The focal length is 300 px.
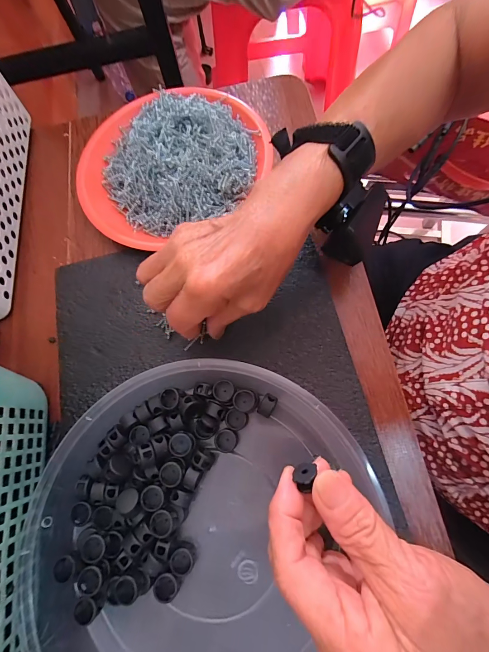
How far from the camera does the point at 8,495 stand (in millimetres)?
200

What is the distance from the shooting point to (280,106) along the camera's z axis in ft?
1.139

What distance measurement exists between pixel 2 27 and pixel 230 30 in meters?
1.038

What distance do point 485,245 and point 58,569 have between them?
448 mm

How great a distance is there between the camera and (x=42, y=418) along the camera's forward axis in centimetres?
24.8

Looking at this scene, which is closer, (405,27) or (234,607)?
(234,607)

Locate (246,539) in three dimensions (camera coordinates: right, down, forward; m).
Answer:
(0.002, 0.156, 0.220)

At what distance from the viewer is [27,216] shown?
0.333 m

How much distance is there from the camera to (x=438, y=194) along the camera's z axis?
0.535m

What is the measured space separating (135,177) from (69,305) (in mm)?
141

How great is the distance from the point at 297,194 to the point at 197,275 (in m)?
0.083

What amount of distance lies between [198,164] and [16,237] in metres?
0.206

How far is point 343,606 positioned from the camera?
12.0cm

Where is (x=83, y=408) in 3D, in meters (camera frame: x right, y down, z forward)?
(-0.138, 0.070, 0.257)

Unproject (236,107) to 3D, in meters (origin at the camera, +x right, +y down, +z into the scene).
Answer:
(-0.008, -0.228, 0.315)

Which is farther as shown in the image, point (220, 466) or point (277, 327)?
point (277, 327)

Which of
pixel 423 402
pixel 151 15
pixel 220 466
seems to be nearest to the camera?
pixel 220 466

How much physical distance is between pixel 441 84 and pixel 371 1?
997 millimetres

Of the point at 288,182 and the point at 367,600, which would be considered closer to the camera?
the point at 367,600

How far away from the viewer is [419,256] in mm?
425

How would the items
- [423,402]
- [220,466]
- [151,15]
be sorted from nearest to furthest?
[220,466]
[423,402]
[151,15]

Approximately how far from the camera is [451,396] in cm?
25.5

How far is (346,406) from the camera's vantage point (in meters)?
0.238
